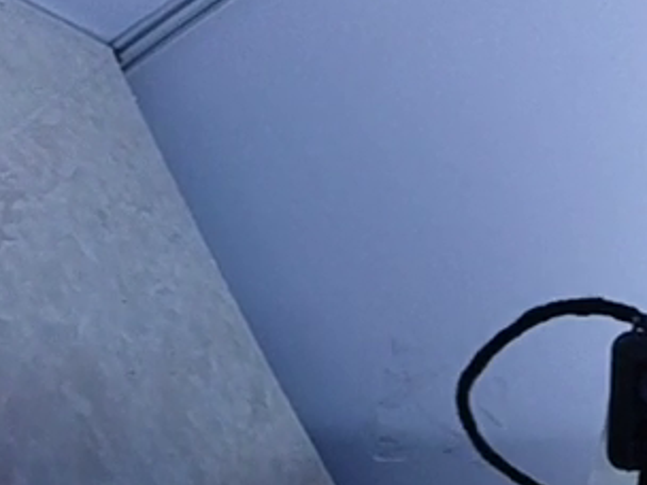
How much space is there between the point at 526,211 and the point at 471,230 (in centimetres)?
5.9

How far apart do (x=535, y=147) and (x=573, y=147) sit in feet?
0.126

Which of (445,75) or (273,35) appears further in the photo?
(273,35)

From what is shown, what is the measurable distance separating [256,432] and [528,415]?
11.30 inches

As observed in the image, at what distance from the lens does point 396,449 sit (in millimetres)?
749

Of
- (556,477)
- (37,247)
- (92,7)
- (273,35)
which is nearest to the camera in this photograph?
(37,247)

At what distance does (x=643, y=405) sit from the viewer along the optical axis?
232 millimetres

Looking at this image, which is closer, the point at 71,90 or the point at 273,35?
the point at 71,90

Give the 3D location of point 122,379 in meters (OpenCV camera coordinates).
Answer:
(-0.129, 0.085, 0.465)

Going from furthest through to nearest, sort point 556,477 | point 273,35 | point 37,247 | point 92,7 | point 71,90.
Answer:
point 273,35
point 92,7
point 556,477
point 71,90
point 37,247

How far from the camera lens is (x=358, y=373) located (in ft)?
2.505

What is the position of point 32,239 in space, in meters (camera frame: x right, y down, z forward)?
(-0.185, -0.005, 0.458)

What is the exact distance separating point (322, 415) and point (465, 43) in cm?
41.5

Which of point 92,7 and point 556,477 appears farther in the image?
point 92,7

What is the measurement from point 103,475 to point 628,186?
0.557 metres

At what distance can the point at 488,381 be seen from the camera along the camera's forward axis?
73.1 cm

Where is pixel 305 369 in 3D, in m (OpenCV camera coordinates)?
(-0.019, 0.132, 0.778)

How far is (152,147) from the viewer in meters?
0.742

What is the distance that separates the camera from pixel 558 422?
0.708 metres

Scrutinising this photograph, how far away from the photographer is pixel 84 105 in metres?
0.642

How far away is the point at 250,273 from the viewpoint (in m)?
0.801

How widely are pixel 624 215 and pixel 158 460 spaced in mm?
500

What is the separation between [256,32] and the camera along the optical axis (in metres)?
0.820
